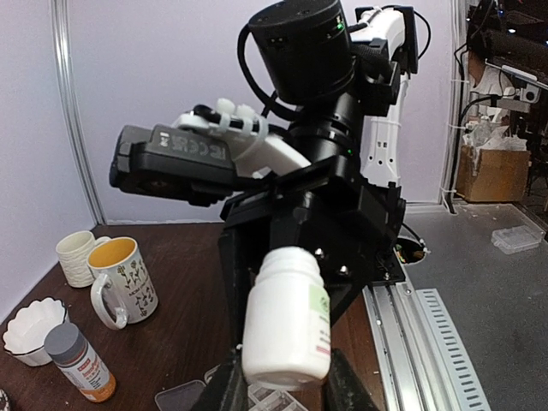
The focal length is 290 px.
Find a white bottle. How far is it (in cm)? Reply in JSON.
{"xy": [286, 350], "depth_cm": 7.3}
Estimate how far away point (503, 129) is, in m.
0.619
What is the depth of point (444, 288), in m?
0.427
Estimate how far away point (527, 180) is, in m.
0.647
